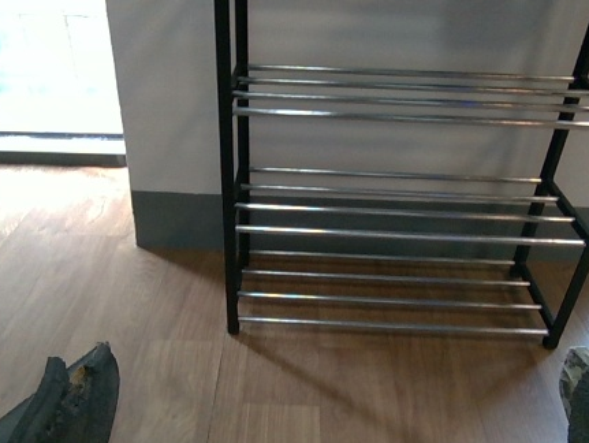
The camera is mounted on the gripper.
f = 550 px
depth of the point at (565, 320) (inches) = 30.7
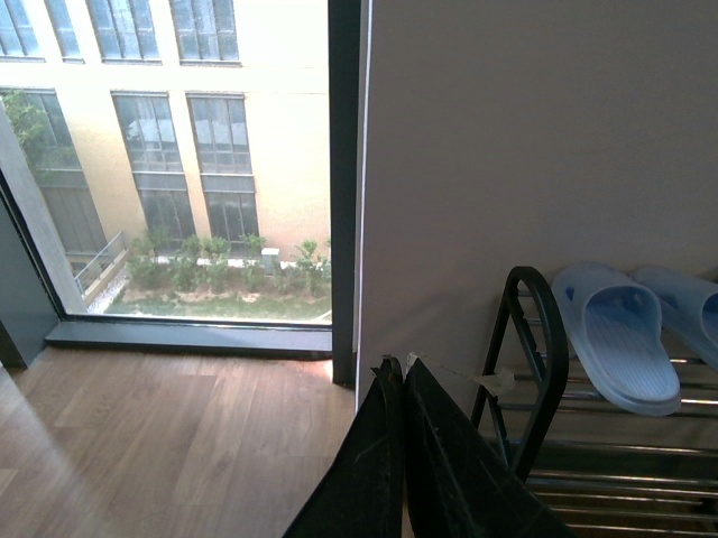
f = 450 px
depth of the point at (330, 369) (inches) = 42.7
